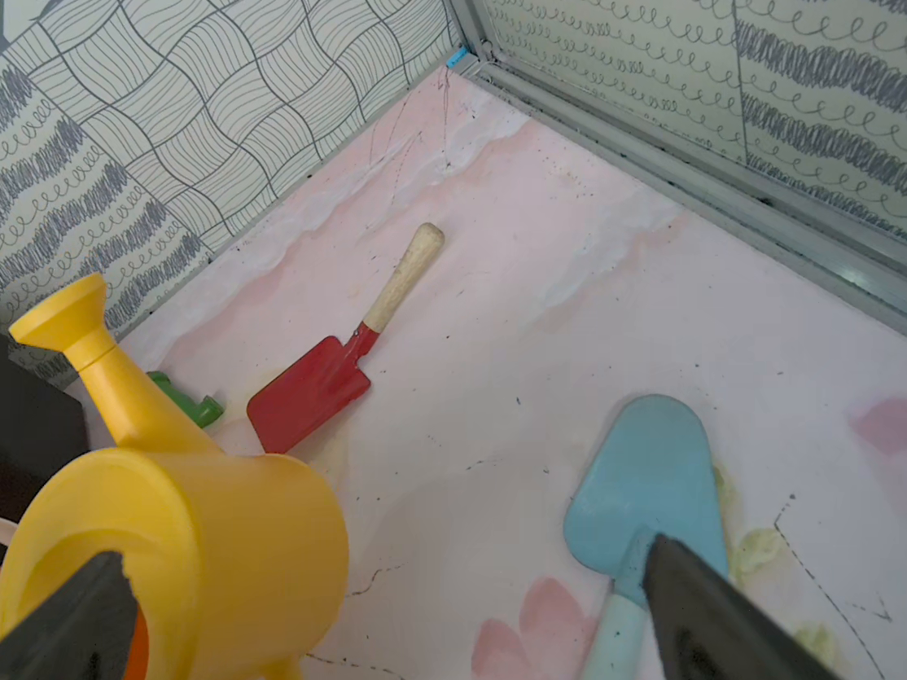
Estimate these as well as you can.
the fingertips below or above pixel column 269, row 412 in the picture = Below
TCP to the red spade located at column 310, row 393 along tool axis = 28.0 centimetres
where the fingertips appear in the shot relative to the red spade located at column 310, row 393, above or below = Below
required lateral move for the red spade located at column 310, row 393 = Left
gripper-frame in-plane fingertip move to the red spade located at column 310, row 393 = 5.9 centimetres to the left / 18.8 centimetres down
